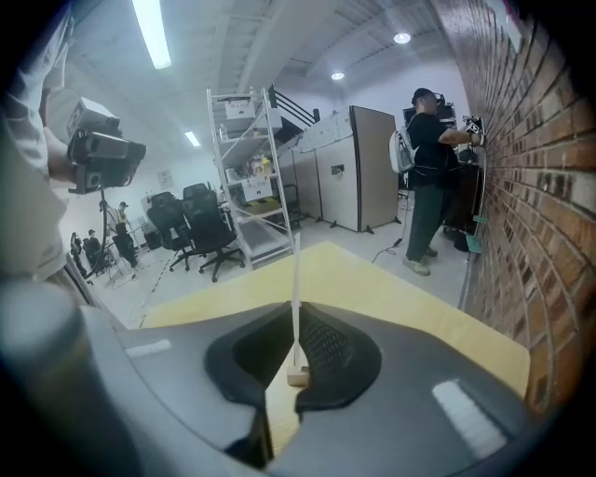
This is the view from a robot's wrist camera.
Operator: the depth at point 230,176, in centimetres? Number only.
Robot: 135.5
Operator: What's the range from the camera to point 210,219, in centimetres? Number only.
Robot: 173.3
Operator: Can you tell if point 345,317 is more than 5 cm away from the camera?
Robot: Yes
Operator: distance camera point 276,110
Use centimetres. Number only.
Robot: 316.4
